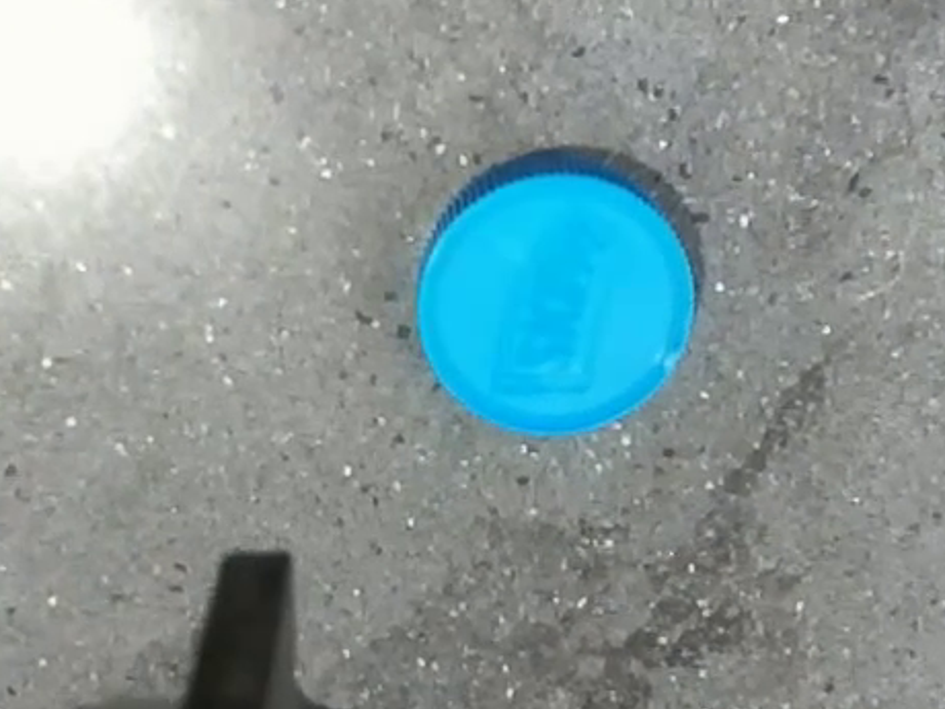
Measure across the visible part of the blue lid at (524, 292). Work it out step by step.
Actual size ≈ 7.3 cm
Edge pixels: (416, 292), (697, 292)
Size in pixels = 697 - 416 = 281 px
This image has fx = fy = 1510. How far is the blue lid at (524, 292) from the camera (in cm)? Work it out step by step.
Distance from the camera = focal length · actual size / size in pixels = 1510 · 7.3 / 281 = 39.2 cm
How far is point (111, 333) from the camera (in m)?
0.41
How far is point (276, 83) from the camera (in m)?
0.38
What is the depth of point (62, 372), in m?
0.41
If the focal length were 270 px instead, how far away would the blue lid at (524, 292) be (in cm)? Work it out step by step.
Distance from the camera = focal length · actual size / size in pixels = 270 · 7.3 / 281 = 7.0 cm
